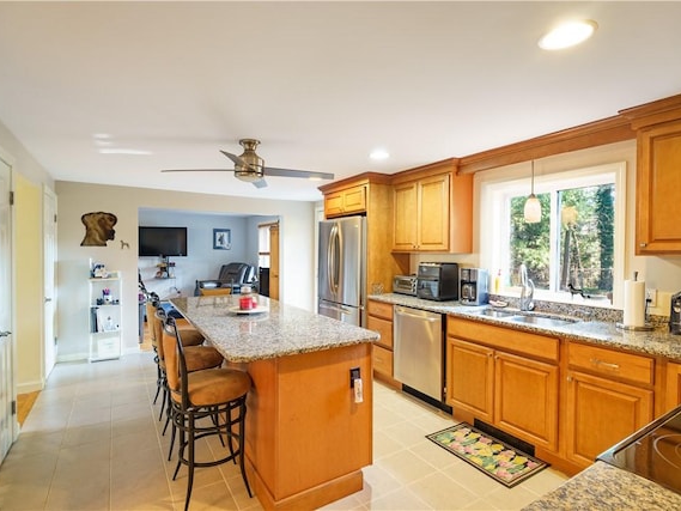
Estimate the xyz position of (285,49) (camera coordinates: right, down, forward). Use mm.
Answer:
(-239, -889, 1620)

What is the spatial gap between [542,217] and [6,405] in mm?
4362

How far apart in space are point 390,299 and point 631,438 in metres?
2.84

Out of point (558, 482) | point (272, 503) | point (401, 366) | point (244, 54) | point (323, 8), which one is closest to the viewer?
point (323, 8)

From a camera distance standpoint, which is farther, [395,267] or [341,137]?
[395,267]

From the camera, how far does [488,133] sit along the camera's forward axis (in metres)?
2.81

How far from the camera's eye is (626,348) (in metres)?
2.10

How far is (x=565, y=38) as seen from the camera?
5.12 feet

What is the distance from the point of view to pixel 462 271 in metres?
3.66

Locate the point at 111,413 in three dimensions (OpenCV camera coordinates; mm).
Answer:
(-1988, 1373, 3213)

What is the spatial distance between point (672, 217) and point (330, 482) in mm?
2481

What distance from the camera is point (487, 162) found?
11.2 feet

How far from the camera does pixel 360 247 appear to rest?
426 centimetres

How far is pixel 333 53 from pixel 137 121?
158cm

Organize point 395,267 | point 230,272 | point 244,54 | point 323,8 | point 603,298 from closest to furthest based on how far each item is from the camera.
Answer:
1. point 323,8
2. point 244,54
3. point 603,298
4. point 395,267
5. point 230,272

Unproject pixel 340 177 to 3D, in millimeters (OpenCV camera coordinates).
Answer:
(-4, -931, 4510)

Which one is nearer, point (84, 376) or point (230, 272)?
point (84, 376)

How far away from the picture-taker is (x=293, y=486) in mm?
2015

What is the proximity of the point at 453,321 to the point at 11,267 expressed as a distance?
3396 millimetres

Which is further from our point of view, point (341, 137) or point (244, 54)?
point (341, 137)

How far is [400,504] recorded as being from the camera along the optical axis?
2127 mm

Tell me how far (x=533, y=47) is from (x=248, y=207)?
490 centimetres

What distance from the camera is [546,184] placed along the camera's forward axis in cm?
324
